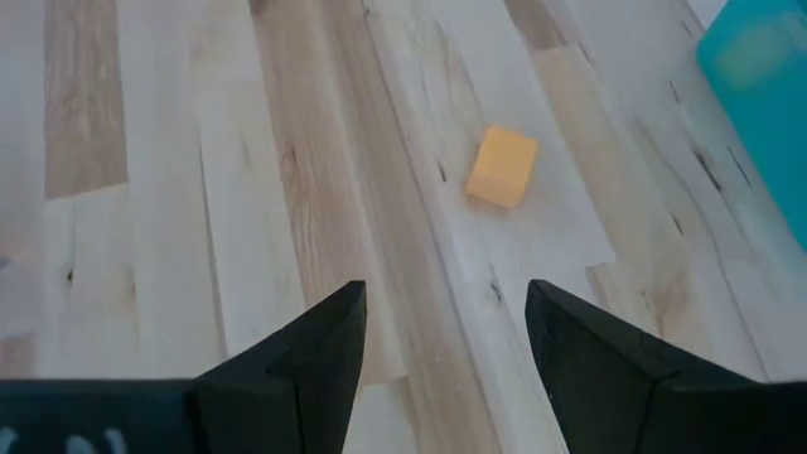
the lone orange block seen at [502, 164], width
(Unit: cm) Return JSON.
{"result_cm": 3.0}
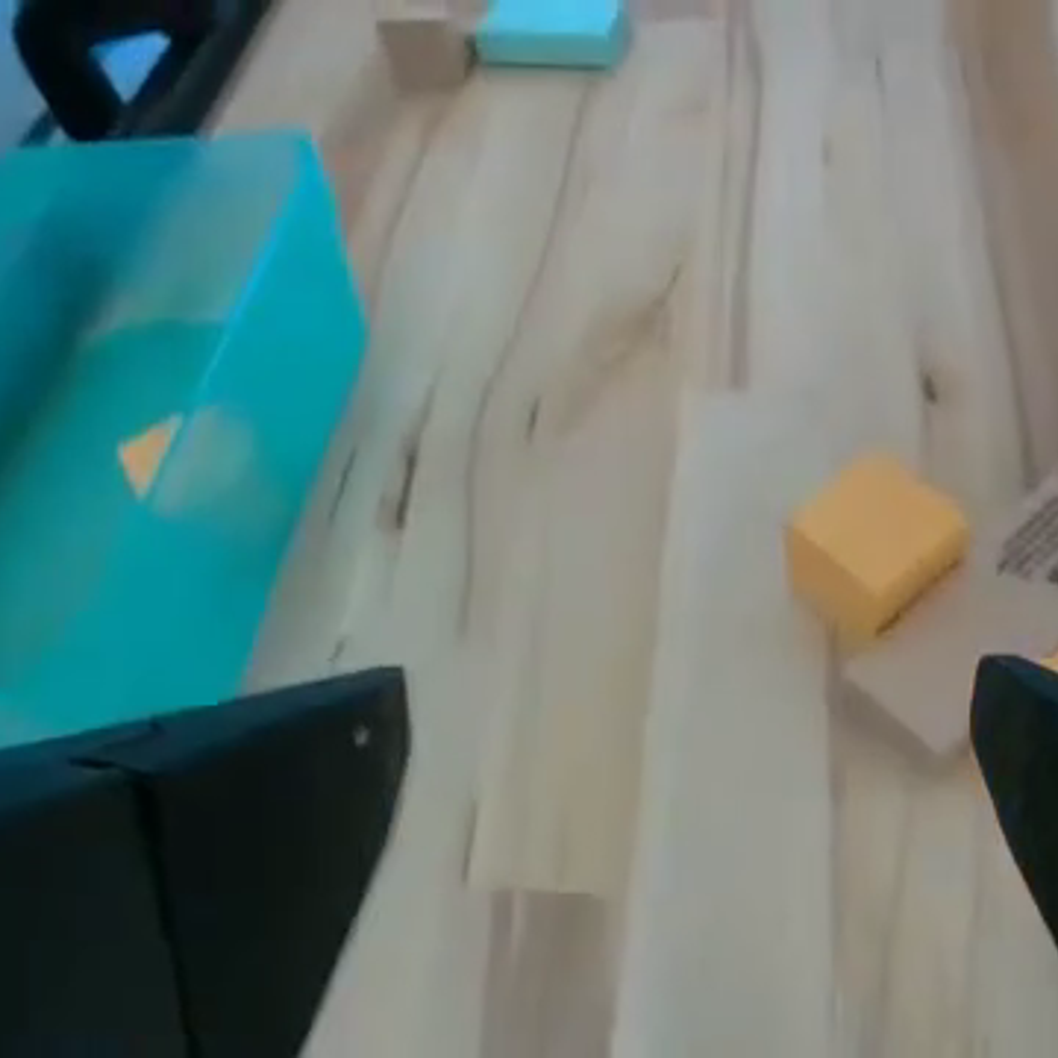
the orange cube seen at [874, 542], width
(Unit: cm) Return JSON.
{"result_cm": 4.1}
